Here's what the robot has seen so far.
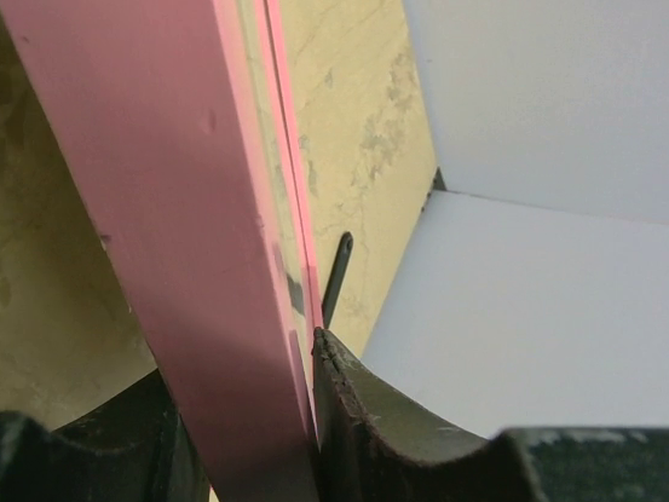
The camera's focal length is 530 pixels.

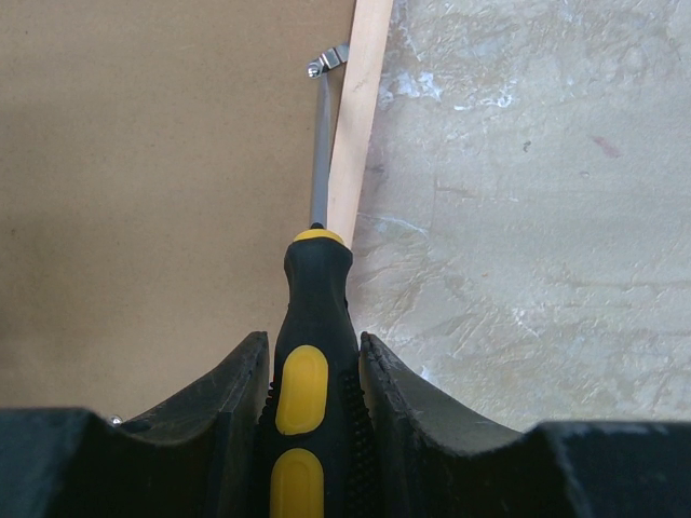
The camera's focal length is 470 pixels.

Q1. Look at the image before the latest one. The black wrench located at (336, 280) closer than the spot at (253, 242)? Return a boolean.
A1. False

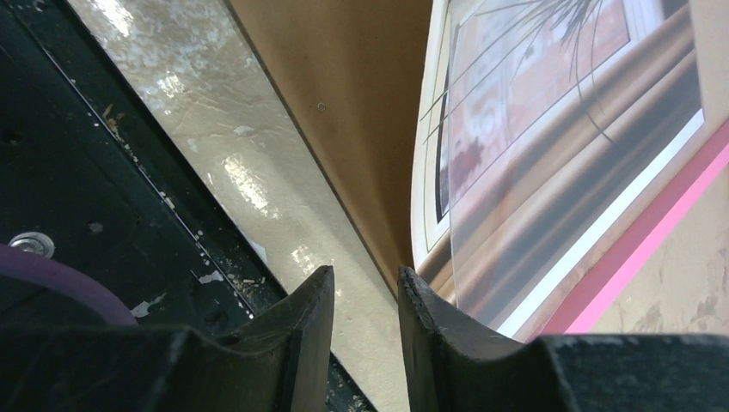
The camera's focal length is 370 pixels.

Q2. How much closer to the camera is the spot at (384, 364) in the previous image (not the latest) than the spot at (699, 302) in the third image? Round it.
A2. 0.33 m.

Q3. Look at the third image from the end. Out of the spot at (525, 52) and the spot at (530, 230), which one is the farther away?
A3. The spot at (530, 230).

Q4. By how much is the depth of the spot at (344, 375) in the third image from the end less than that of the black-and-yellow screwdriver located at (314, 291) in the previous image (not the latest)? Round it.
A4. 0.03 m.

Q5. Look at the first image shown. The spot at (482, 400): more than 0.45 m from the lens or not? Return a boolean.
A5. True

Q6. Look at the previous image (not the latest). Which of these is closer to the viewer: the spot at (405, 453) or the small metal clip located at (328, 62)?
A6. The spot at (405, 453).

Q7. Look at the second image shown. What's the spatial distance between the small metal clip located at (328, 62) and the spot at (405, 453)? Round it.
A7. 0.18 m.

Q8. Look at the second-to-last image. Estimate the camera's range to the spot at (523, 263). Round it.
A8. 0.23 m.

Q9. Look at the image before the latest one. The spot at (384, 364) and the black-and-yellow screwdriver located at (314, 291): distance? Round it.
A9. 0.03 m.

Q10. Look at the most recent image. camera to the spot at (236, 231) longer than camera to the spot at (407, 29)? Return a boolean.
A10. False

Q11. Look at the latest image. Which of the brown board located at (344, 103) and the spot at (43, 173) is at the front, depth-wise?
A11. The spot at (43, 173).

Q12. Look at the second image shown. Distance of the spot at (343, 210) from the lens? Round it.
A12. 0.21 m.

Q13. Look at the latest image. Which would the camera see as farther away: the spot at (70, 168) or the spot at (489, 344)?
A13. The spot at (70, 168).

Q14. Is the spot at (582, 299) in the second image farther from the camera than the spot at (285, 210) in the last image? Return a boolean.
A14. True

